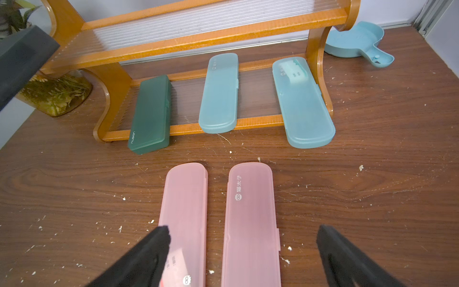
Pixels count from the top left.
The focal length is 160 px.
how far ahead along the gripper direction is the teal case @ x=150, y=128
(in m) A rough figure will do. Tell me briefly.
0.24 metres from the fingertips.
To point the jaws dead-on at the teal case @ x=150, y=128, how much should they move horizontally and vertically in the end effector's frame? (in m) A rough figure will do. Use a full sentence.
The gripper should go 0.18 metres to the left and 0.03 metres down.
